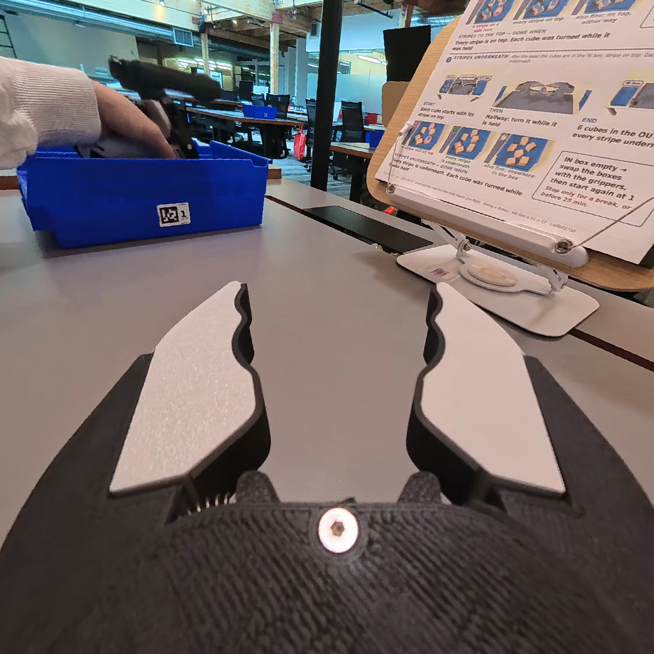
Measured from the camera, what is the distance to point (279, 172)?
2.851ft

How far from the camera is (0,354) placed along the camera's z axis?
248 mm

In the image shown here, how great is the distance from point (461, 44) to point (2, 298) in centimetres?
53.8

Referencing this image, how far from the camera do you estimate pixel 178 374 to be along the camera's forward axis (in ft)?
0.279

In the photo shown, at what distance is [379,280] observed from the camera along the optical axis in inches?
16.01

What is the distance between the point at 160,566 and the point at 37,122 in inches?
17.33

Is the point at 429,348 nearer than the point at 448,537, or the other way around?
the point at 448,537

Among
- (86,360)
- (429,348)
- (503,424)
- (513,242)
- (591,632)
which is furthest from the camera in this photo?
(513,242)

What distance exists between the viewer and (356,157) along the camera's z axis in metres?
2.095

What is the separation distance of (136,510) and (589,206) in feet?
1.103

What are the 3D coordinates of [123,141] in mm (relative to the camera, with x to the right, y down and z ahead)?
(-247, -231, 395)

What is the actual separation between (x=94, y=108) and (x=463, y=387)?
45.9 centimetres

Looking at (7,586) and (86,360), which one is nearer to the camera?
(7,586)

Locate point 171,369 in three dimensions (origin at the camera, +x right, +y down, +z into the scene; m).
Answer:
(-0.039, 0.010, 0.087)

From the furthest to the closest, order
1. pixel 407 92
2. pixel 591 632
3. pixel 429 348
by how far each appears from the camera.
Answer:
pixel 407 92, pixel 429 348, pixel 591 632

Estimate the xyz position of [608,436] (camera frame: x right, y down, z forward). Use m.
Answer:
(0.200, 0.075, 0.231)

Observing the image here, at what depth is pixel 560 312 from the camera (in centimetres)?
36.9

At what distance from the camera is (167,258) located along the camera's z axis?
1.312 feet

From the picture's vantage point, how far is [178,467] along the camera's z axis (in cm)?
6.6

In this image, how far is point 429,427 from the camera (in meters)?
0.071

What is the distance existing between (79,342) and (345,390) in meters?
0.209

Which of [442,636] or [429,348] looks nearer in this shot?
[442,636]

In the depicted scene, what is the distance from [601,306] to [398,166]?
0.311 m
